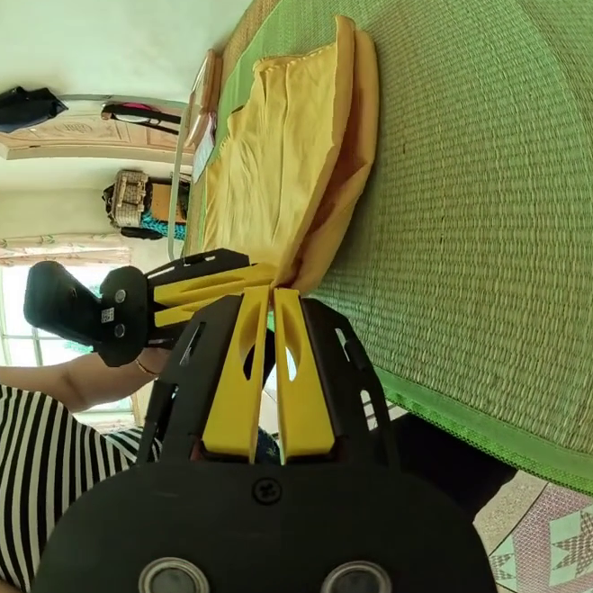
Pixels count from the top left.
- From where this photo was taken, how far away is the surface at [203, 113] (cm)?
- 98.5 cm
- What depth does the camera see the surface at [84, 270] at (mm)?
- 3204 mm
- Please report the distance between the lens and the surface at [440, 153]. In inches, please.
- 8.4 in
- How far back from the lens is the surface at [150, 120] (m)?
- 1.433 m
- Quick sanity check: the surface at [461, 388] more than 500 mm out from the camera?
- no
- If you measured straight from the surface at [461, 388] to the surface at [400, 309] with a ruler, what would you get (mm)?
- 101 mm
